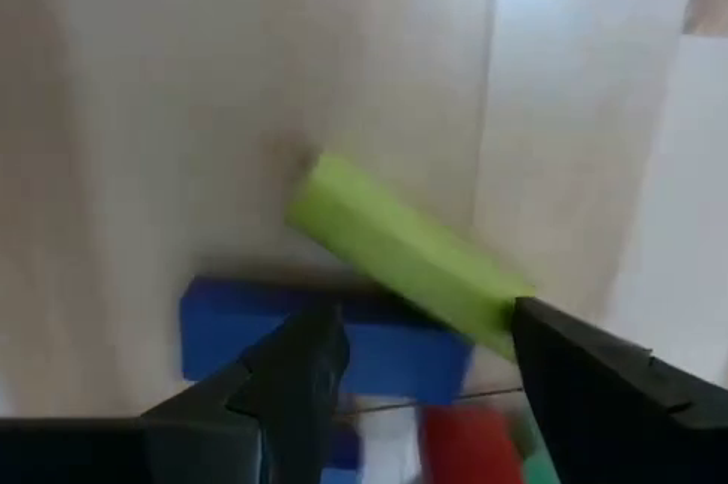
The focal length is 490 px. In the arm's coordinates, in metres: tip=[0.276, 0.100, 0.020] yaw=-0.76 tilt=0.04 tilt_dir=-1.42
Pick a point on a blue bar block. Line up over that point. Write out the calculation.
Blue bar block: pixel (404, 359)
Going straight down, the gripper lands at: (436, 315)
Error right in the picture ≈ -0.007 m
Error up in the picture ≈ -0.020 m
Picture right, in the arm's axes = (cos(yaw), sin(yaw)) = (cos(-0.76), sin(-0.76)) = (0.725, -0.689)
Picture up, in the arm's axes = (-sin(yaw), cos(yaw)) = (0.689, 0.725)
Move = error right * picture right + error up * picture up = -0.007 * (0.725, -0.689) + (-0.020) * (0.689, 0.725) = (-0.019, -0.010) m
Target = tip + move = (0.276, 0.100) + (-0.019, -0.010) = (0.257, 0.090) m
Distance to move = sqrt((-0.019)^2 + (-0.010)^2) = 0.021 m
Lined up to begin with (within 0.02 m)? 0.021 >= 0.02, so no
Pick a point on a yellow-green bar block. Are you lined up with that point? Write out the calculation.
Yellow-green bar block: pixel (402, 262)
Going straight down, the gripper lands at: (436, 315)
Error right in the picture ≈ -0.008 m
Error up in the picture ≈ 0.013 m
Picture right, in the arm's axes = (cos(yaw), sin(yaw)) = (cos(-0.76), sin(-0.76)) = (0.725, -0.689)
Picture up, in the arm's axes = (-sin(yaw), cos(yaw)) = (0.689, 0.725)
Move = error right * picture right + error up * picture up = -0.008 * (0.725, -0.689) + 0.013 * (0.689, 0.725) = (0.003, 0.015) m
Target = tip + move = (0.276, 0.100) + (0.003, 0.015) = (0.279, 0.115) m
Distance to move = sqrt(0.003^2 + 0.015^2) = 0.015 m
Lined up (within 0.02 m)? 0.015 < 0.02, so yes
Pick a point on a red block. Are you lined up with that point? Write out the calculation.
Red block: pixel (470, 448)
Going straight down, the gripper lands at: (436, 315)
Error right in the picture ≈ 0.012 m
Error up in the picture ≈ -0.049 m
Picture right, in the arm's axes = (cos(yaw), sin(yaw)) = (cos(-0.76), sin(-0.76)) = (0.725, -0.689)
Picture up, in the arm's axes = (-sin(yaw), cos(yaw)) = (0.689, 0.725)
Move = error right * picture right + error up * picture up = 0.012 * (0.725, -0.689) + (-0.049) * (0.689, 0.725) = (-0.025, -0.044) m
Target = tip + move = (0.276, 0.100) + (-0.025, -0.044) = (0.251, 0.056) m
Distance to move = sqrt((-0.025)^2 + (-0.044)^2) = 0.051 m
Lined up (within 0.02 m)? 0.051 >= 0.02, so no
